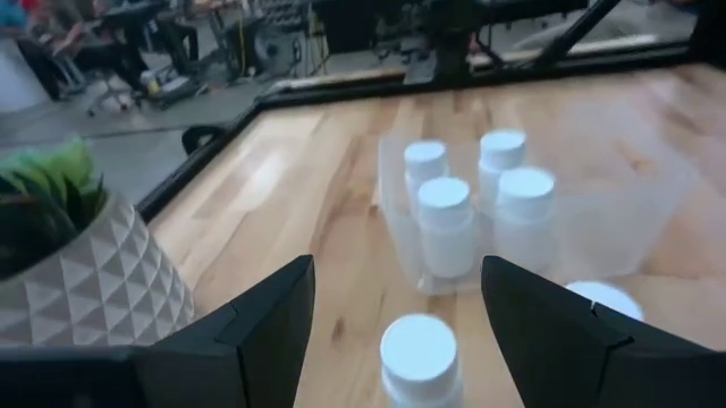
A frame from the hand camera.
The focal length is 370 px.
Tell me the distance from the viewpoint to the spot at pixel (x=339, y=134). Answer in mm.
592 mm
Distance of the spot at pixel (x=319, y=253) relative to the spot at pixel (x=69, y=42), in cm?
417.6 cm
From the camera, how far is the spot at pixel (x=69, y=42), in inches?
127.8 in
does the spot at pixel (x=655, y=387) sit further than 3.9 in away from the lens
no
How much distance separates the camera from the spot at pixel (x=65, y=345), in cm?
19.7 cm
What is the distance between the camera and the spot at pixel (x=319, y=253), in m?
0.359 m
